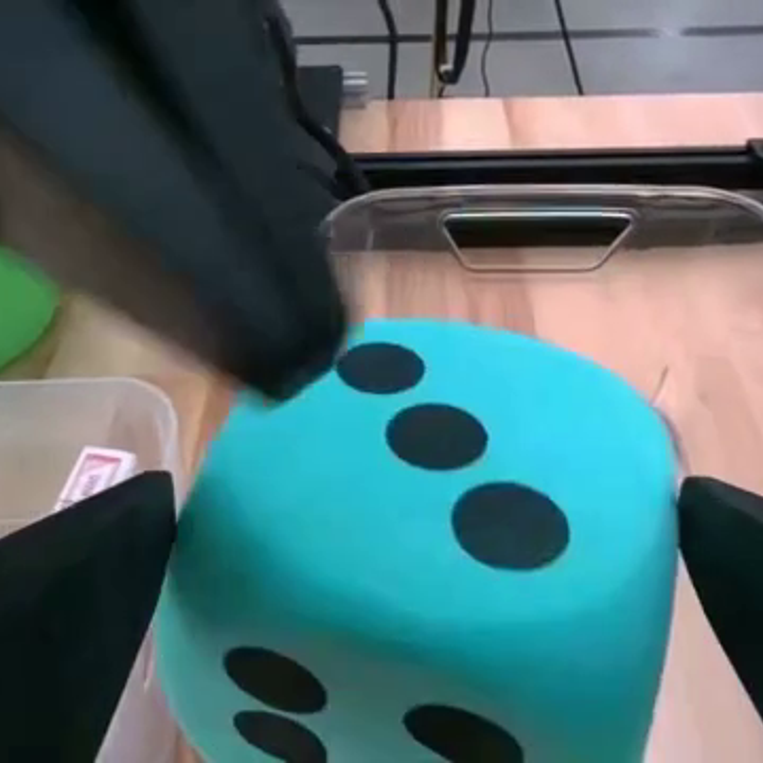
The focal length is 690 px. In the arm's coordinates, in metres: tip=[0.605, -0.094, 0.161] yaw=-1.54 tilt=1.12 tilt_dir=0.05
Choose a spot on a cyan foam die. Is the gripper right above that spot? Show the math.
Cyan foam die: pixel (427, 528)
Going straight down, the gripper lands at: (429, 499)
Offset right in the image ≈ -0.001 m
Offset up in the image ≈ -0.011 m
Image right, in the arm's axes = (cos(yaw), sin(yaw)) = (cos(-1.54), sin(-1.54)) = (0.031, -1.000)
Image up, in the arm's axes = (-sin(yaw), cos(yaw)) = (1.000, 0.031)
Move = offset right × image right + offset up × image up = -0.001 × (0.031, -1.000) + (-0.011) × (1.000, 0.031) = (-0.011, 0.001) m
New position = tip + move = (0.605, -0.094) + (-0.011, 0.001) = (0.594, -0.093) m
Length of the move = √((-0.011)² + 0.001²) = 0.011 m
Lined up (within 0.02 m)? 0.011 < 0.02, so yes
